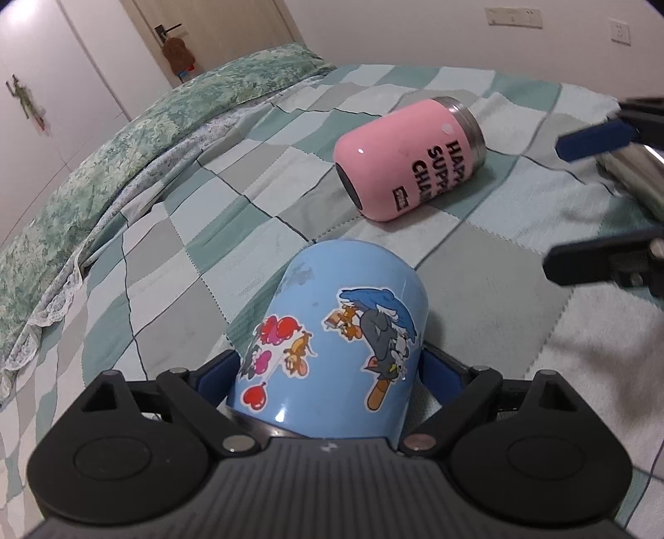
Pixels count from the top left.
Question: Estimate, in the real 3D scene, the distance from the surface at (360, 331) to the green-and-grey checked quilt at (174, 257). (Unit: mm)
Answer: 312mm.

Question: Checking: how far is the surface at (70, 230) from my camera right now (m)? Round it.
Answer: 0.47m.

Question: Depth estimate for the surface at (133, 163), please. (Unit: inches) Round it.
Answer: 20in.

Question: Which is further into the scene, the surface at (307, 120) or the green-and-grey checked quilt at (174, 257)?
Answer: The surface at (307, 120).

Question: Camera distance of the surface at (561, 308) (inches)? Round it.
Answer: 6in.

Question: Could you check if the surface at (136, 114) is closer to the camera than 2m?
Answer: Yes.

